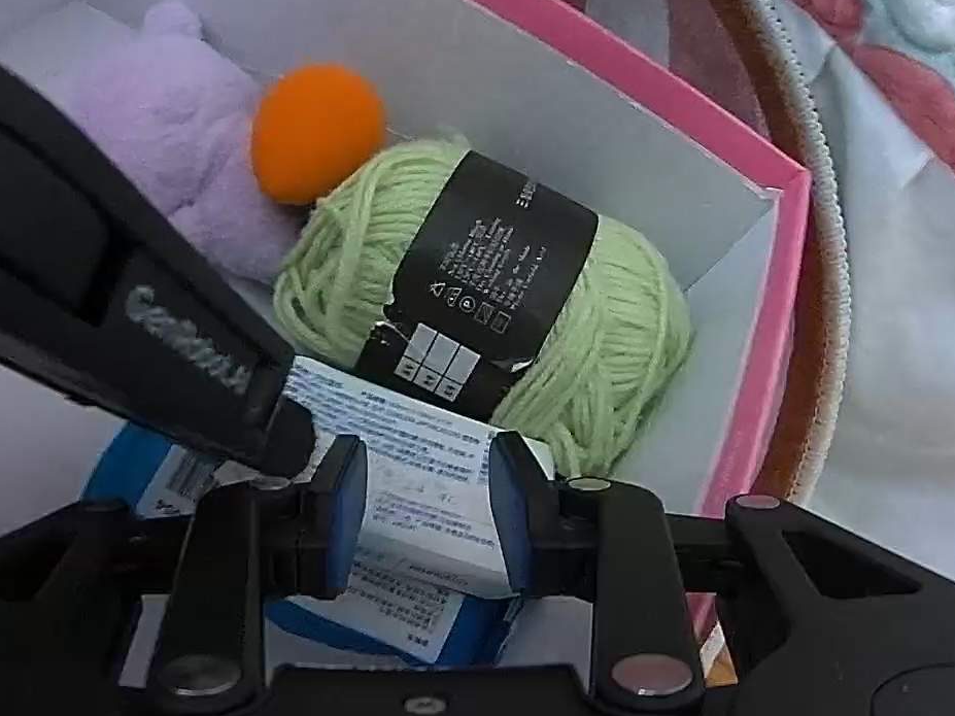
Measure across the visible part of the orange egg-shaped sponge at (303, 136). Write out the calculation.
True span ≈ 4.4 cm
Endpoints: (256, 176), (369, 82)
Apparent span = sqrt((369 - 256)^2 + (176 - 82)^2) = 147 px
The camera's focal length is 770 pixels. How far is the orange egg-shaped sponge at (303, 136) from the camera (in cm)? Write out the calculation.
Distance from the camera = focal length * true span / apparent span = 770 * 4.4 / 147 = 23.0 cm
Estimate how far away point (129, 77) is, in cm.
23.7
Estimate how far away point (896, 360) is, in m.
0.217
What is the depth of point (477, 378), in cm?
20.4
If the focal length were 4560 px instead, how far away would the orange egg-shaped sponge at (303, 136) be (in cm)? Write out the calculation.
Distance from the camera = focal length * true span / apparent span = 4560 * 4.4 / 147 = 136.5 cm
